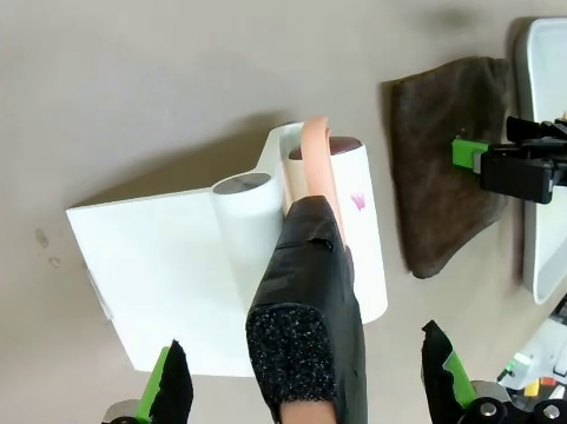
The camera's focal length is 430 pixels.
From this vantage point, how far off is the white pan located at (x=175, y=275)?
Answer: 7.6in.
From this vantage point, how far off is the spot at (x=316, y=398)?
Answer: 4.0in.
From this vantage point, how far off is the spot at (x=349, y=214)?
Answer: 8.6in.
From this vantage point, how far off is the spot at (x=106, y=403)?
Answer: 8.9in.
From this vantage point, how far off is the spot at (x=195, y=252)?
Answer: 7.2in.
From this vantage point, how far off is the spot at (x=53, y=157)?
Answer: 7.4in.
